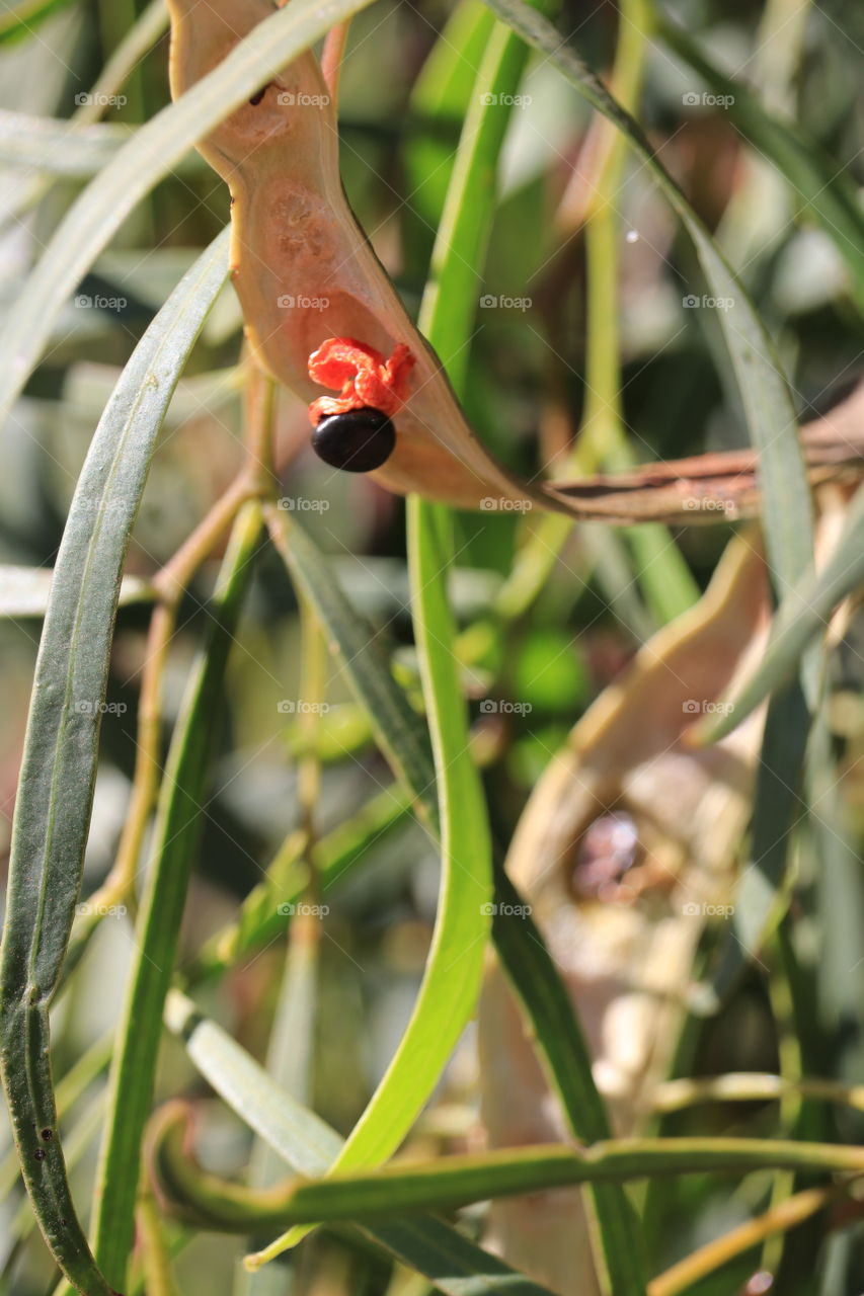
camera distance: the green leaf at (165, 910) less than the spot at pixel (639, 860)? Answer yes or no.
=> yes
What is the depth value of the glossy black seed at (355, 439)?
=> ~114 millimetres
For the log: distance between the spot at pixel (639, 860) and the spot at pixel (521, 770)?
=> ~27 millimetres
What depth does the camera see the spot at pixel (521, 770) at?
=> ~182 millimetres
